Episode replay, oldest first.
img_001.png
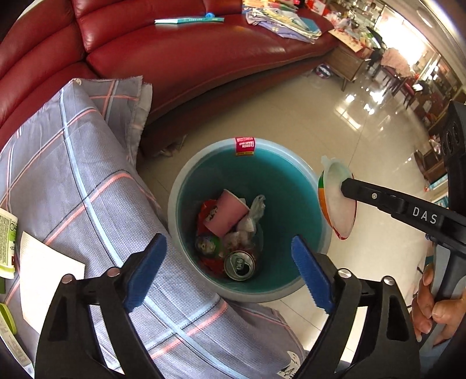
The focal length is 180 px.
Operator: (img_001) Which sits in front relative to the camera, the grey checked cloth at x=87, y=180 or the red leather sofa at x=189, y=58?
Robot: grey checked cloth
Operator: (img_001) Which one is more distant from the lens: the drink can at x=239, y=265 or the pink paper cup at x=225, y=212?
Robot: pink paper cup
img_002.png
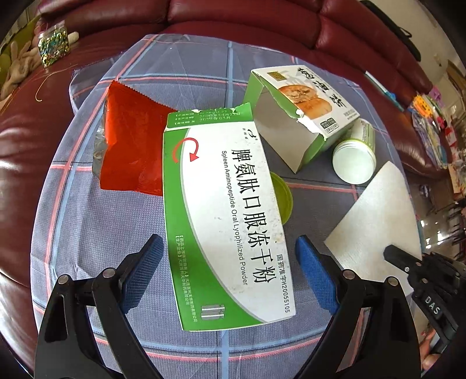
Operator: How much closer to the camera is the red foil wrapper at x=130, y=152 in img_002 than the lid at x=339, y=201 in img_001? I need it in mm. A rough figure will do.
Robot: 32
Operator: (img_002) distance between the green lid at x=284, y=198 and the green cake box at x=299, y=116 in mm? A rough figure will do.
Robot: 73
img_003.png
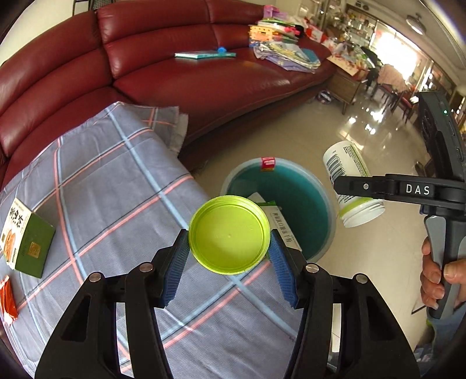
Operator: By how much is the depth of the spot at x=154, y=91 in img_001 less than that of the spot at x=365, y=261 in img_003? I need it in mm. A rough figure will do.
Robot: 310
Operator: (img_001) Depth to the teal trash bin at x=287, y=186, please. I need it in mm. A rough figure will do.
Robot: 318
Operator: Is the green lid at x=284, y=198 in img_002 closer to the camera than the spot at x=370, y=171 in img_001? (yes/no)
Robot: Yes.
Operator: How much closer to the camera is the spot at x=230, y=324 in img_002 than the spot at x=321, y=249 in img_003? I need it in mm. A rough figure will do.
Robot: 190
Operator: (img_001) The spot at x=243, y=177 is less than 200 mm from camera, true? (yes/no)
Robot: No.
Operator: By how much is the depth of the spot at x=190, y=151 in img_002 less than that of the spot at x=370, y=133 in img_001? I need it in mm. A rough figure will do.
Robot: 972
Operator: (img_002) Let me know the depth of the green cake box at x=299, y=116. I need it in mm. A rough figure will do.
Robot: 127
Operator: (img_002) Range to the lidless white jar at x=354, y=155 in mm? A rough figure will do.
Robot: 157
